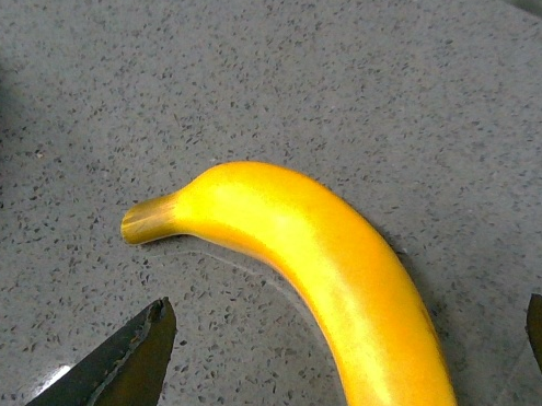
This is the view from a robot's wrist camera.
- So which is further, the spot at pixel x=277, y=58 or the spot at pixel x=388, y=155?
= spot at pixel x=277, y=58
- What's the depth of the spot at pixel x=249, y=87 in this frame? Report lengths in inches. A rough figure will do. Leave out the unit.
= 9
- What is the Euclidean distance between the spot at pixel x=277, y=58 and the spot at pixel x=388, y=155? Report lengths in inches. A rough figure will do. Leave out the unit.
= 3
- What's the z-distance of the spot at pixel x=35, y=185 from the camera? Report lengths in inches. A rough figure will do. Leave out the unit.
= 9
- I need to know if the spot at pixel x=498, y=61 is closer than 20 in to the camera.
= yes
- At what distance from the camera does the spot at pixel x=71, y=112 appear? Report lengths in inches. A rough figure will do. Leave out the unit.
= 9
